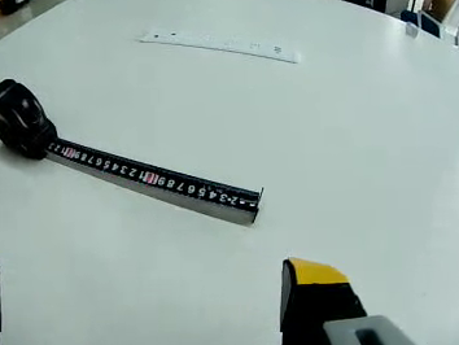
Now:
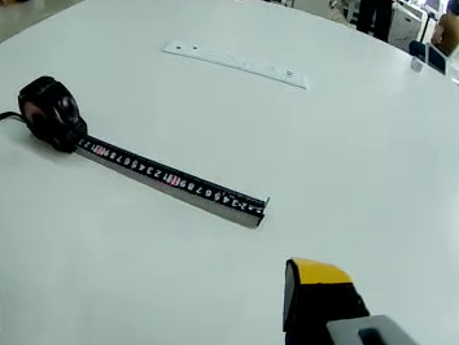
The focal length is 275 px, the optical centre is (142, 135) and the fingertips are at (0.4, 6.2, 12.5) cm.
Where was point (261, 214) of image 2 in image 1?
[255, 208]
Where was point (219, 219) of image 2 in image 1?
[208, 218]
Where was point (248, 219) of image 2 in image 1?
[240, 215]
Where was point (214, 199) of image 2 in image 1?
[199, 195]
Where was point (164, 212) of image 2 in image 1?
[147, 213]
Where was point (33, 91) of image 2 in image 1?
out of view
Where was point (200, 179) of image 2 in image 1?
[180, 174]
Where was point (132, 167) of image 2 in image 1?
[105, 168]
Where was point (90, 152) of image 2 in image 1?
[60, 156]
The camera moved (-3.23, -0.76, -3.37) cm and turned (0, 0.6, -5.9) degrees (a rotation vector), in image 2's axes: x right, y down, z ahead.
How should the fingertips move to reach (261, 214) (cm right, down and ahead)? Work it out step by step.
Same point in image 1: (255, 208)
Lens distortion: too large to triangulate
Depth ≈ 24.7 cm
Right of the camera ≈ 11.8 cm
Down from the camera ≈ 7.9 cm
From the fingertips = (right, down, depth) − fingertips = (11.8, 7.9, 24.7) − (0.4, 6.2, 12.5) = (11.4, 1.7, 12.2) cm
Between the fingers? no
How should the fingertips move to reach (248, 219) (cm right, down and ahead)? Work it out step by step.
Same point in image 1: (240, 215)
Lens distortion: too large to triangulate
Depth ≈ 25.3 cm
Right of the camera ≈ 10.7 cm
Down from the camera ≈ 8.5 cm
From the fingertips = (right, down, depth) − fingertips = (10.7, 8.5, 25.3) − (0.4, 6.2, 12.5) = (10.3, 2.3, 12.8) cm
Between the fingers? no
